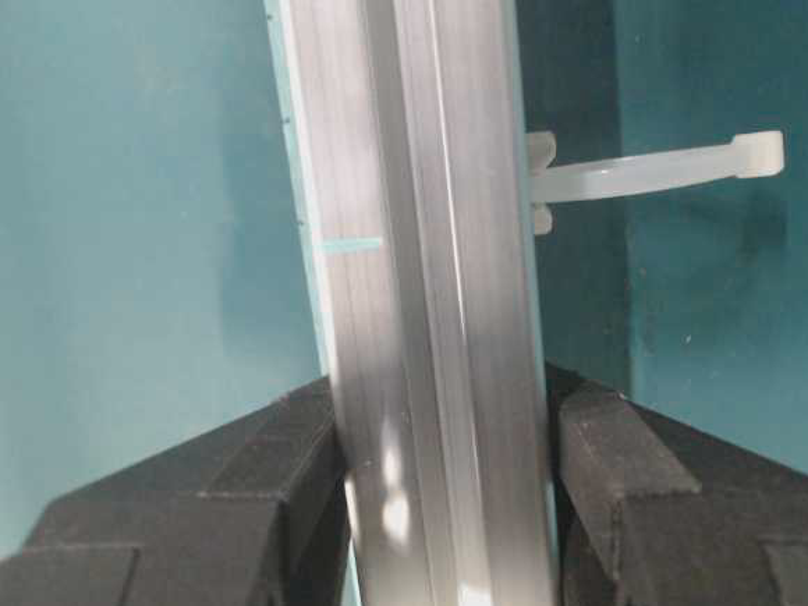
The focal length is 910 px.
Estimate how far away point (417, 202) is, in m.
0.116
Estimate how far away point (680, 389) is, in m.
0.174
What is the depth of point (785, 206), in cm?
16.3
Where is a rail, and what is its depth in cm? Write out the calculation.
Pixel: (417, 280)
Edge pixels: (323, 331), (536, 314)
Apparent span = sqrt((536 - 323)**2 + (331 - 314)**2) = 214 px
Physical span ~ 2.8 cm
Distance from the camera = focal length * physical span / apparent span = 910 * 2.8 / 214 = 11.9 cm
